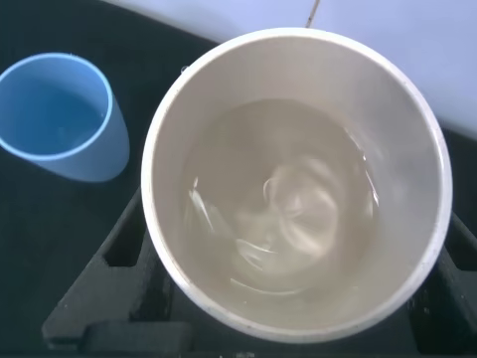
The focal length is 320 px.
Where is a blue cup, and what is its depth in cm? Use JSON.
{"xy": [56, 123], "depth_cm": 27.9}
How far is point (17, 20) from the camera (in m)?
0.34
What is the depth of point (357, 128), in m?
0.10
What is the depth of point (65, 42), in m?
0.34
